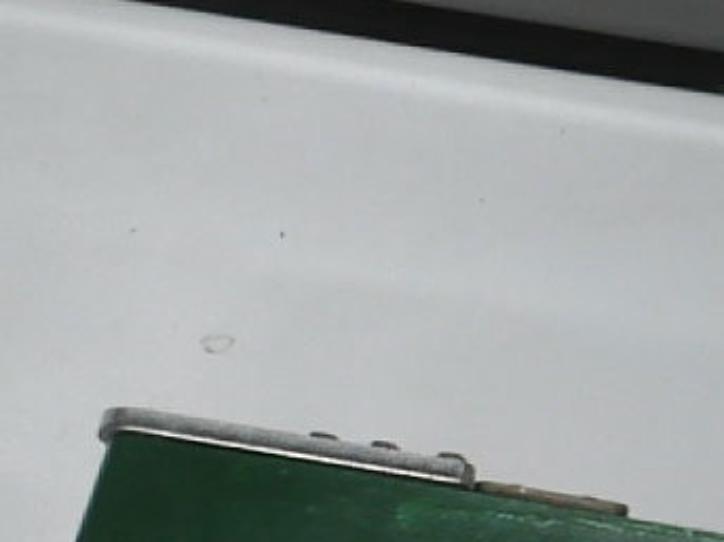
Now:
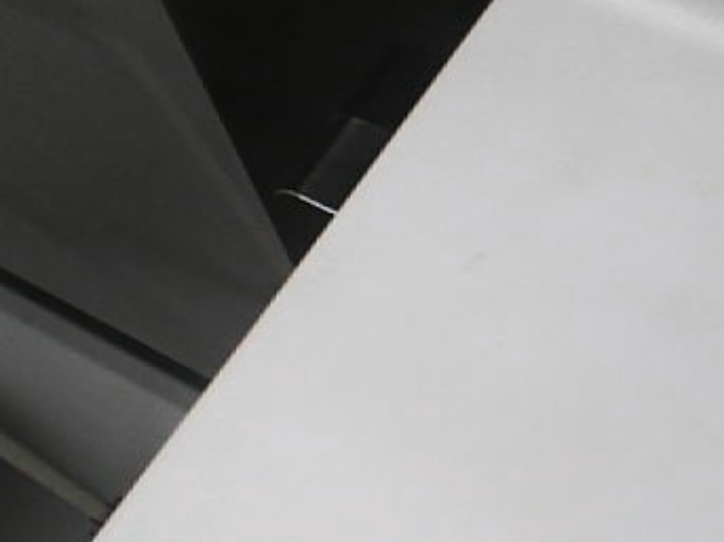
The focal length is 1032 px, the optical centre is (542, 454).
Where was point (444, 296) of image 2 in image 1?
out of view
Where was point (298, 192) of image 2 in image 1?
out of view
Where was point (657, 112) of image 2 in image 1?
out of view
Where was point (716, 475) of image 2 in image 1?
out of view
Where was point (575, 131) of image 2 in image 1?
out of view
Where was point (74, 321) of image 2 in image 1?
out of view
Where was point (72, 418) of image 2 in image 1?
out of view
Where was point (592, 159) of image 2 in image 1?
out of view
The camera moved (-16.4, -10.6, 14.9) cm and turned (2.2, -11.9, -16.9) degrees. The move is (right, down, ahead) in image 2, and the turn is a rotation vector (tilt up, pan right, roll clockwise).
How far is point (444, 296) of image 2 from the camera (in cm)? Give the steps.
Same point in image 1: out of view, so can't triangulate
Estimated depth ≈ 21.5 cm
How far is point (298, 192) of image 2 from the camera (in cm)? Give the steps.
Same point in image 1: out of view, so can't triangulate
Estimated depth ≈ 38.6 cm
